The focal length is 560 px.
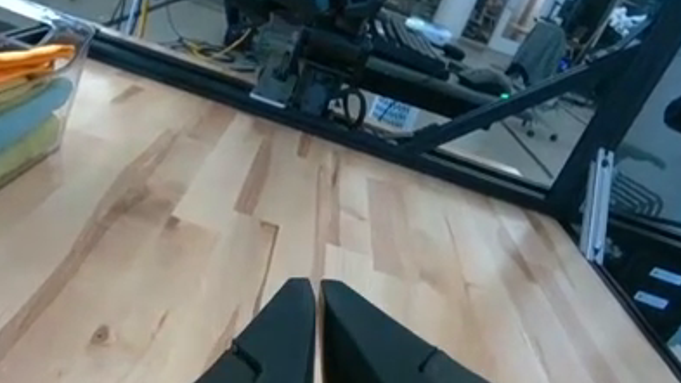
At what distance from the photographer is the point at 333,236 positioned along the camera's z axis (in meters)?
0.403

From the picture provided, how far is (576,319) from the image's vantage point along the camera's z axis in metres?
0.422

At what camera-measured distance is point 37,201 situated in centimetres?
31.6

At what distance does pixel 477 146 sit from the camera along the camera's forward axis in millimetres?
702

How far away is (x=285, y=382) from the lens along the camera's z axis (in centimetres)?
6.4

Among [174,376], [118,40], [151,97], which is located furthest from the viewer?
[118,40]

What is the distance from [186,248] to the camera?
1.095 ft

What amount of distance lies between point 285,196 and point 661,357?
0.946 feet

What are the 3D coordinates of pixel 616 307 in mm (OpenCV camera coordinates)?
(209, 89, 458)

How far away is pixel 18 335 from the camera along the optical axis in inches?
9.26

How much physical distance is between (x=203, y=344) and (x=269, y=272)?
7.8cm

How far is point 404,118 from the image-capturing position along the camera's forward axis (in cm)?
69.5

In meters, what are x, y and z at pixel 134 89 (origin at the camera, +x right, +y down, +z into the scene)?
(-0.188, -0.093, 0.493)

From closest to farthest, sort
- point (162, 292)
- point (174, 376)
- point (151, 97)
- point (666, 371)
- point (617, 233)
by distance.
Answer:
1. point (174, 376)
2. point (162, 292)
3. point (666, 371)
4. point (151, 97)
5. point (617, 233)

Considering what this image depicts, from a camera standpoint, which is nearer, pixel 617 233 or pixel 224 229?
pixel 224 229

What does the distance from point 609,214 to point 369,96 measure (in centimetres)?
29.5

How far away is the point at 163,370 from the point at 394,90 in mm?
537

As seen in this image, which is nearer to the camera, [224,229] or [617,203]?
[224,229]

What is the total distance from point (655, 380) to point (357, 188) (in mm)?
245

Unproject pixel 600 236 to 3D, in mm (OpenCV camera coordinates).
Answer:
(241, 43, 561)

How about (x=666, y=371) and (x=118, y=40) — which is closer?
(x=666, y=371)

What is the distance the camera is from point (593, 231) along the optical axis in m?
0.568

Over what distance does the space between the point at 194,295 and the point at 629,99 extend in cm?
53.0
